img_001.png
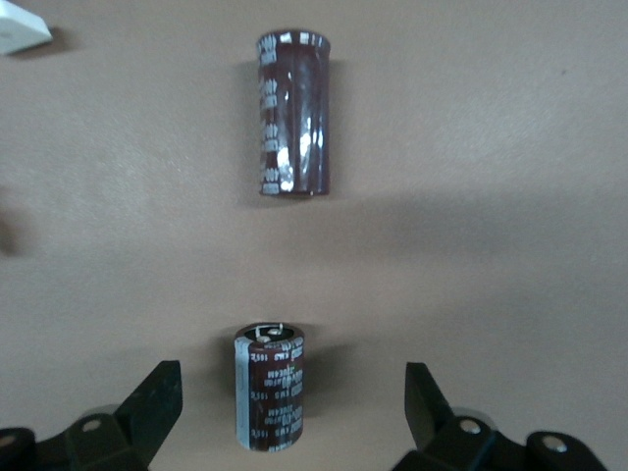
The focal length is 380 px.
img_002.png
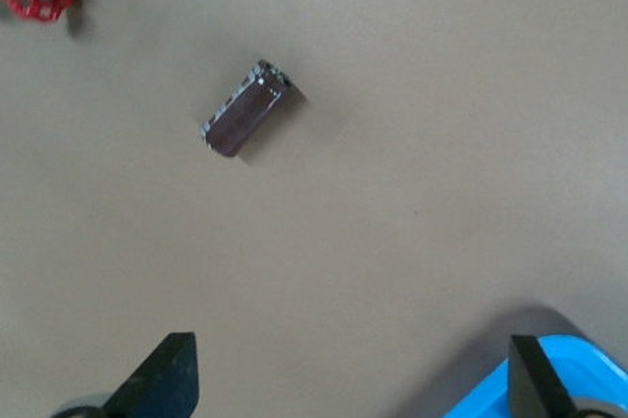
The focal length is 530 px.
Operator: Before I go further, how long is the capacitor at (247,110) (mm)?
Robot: 63 mm.
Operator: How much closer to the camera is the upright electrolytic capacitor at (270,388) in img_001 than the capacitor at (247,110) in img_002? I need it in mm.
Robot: 171 mm.
